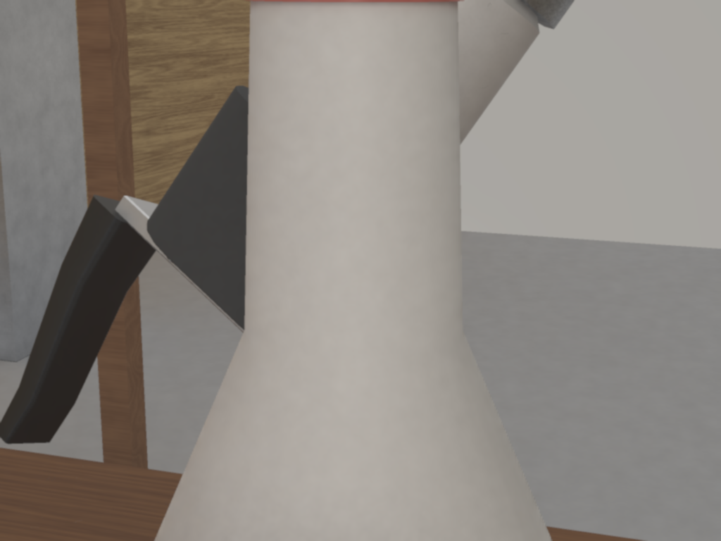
Prompt: Report the depth value at the spot at x=464, y=254. In cm, please.
Response: about 419 centimeters

Prompt: How far off is the spot at x=164, y=439 from whoever took this picture in cm?
Response: about 249 centimeters

Prompt: I'd like the distance from the camera to the spot at x=585, y=505. In cm, please.
Response: about 218 centimeters

Prompt: Ranking the spot at x=17, y=442 and the spot at x=525, y=341 by distance from the camera, which comes out farther?
Response: the spot at x=525, y=341

Prompt: depth from camera for the spot at x=147, y=199
In cm, please.
Response: about 445 centimeters

